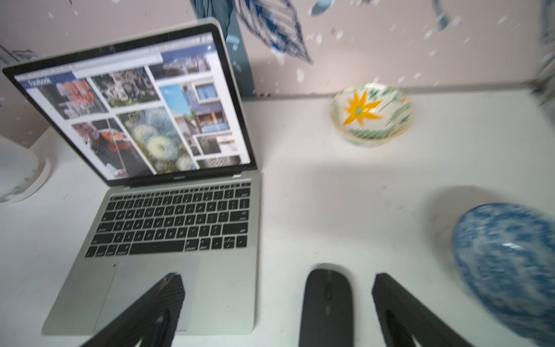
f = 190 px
The z-distance from the camera to the laptop at (210, 285) is 267mm.
The range from the camera to the black mouse at (327, 306) is 224mm.
Seen from the camera, point (137, 117) lies at a depth of 294mm.
Comparing point (130, 202) and point (500, 262), the smaller distance from the camera belongs to point (500, 262).
The camera's distance to point (64, 108) comes out to 285mm.
The estimated distance from the black mouse at (327, 306) to the laptop at (210, 285) is 156mm.
Point (380, 249) lies at roughly 255mm from the camera.
The image puts point (139, 324) at a depth of 68mm.
